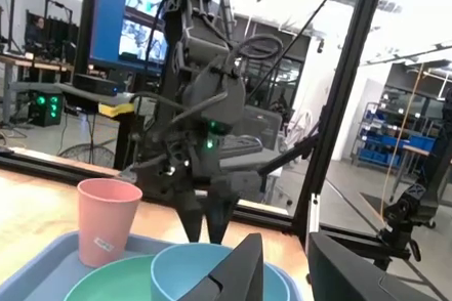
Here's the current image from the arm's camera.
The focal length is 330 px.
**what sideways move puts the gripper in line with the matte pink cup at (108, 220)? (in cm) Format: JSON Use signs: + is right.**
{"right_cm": -19.6}

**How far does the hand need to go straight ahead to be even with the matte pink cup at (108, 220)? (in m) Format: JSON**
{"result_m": 0.287}

